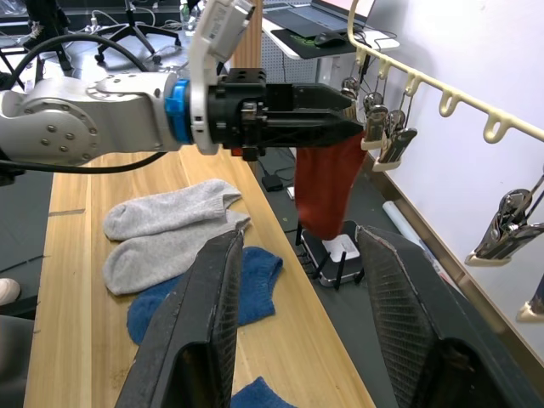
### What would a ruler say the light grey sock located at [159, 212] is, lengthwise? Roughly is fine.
7 inches.

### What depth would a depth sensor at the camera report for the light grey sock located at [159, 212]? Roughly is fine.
18 inches.

